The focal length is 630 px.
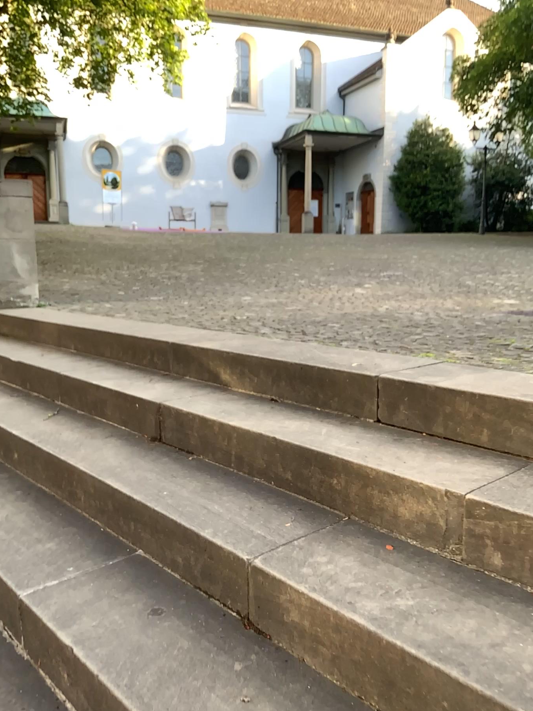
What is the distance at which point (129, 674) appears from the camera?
1.24m

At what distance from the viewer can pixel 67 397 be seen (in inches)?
113

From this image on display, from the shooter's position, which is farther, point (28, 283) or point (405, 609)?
point (28, 283)

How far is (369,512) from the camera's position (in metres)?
1.54

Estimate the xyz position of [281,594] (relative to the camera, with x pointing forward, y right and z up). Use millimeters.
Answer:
(1308, 32, -493)

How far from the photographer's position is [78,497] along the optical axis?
203cm

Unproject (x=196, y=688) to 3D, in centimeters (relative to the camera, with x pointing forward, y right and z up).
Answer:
(119, -13, -62)

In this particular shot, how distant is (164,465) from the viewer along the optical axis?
6.61 ft

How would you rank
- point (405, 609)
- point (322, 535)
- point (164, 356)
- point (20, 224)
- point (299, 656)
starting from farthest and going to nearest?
point (20, 224)
point (164, 356)
point (322, 535)
point (299, 656)
point (405, 609)

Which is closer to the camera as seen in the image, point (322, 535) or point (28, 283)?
point (322, 535)

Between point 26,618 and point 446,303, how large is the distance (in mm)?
3617

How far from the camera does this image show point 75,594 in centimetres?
151

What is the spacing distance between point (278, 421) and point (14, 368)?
203 cm

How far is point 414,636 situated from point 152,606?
64cm

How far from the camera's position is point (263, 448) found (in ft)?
6.01

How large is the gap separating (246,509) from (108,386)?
3.64ft

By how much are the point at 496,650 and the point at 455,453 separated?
64cm

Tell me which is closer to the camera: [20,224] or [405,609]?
[405,609]

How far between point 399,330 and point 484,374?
192 cm

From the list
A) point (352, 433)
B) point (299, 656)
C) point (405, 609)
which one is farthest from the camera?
point (352, 433)

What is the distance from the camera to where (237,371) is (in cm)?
243

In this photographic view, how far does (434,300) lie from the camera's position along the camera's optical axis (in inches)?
180

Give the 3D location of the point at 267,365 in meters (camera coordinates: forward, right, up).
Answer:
(2.31, 0.00, -0.04)
